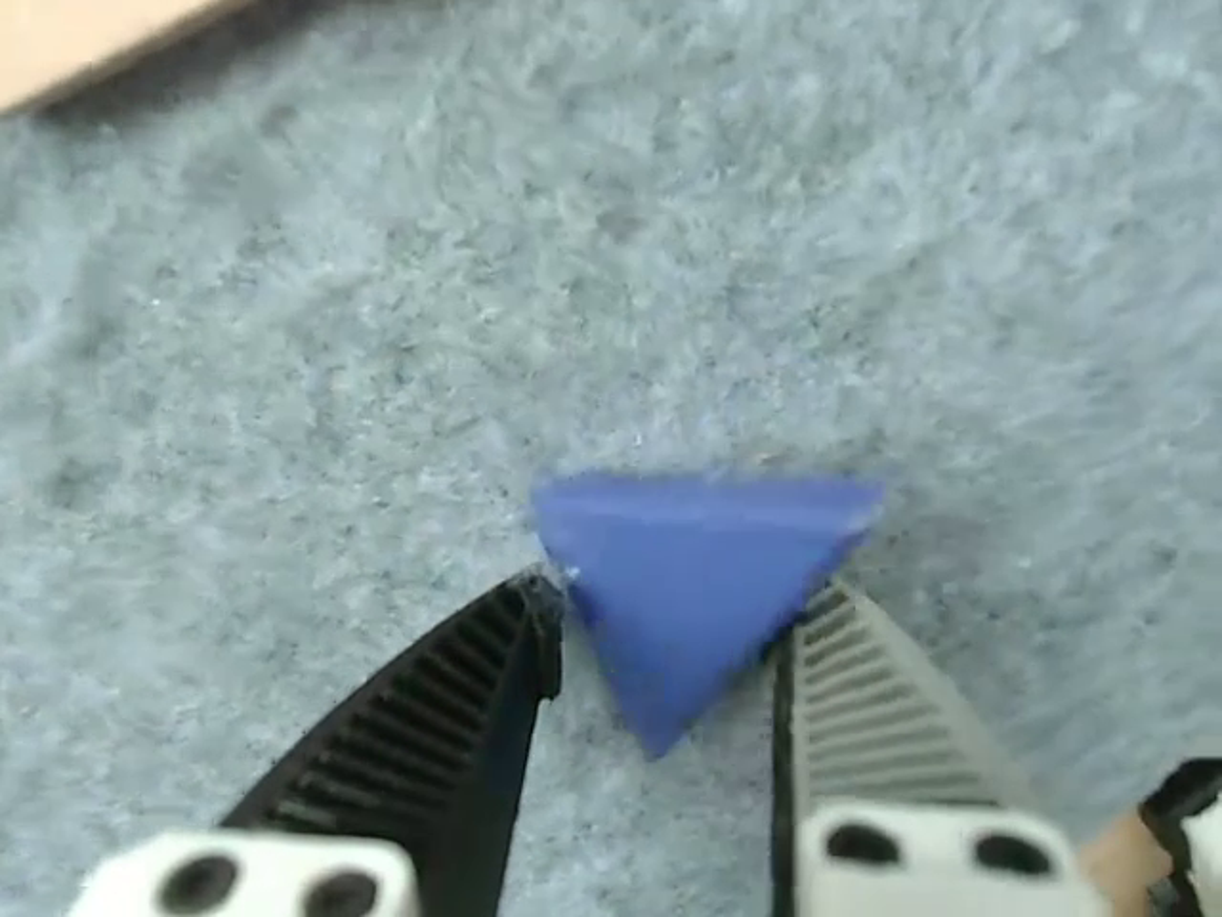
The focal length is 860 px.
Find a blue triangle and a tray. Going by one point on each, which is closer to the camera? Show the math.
Blue triangle: pixel (692, 575), depth ≈ 10.6 cm
Tray: pixel (86, 42), depth ≈ 8.3 cm
Compare the depths: 8.3 < 10.6
Closer to the camera: tray
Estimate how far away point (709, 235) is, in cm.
10.1
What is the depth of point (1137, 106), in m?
0.095
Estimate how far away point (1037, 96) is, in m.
0.095
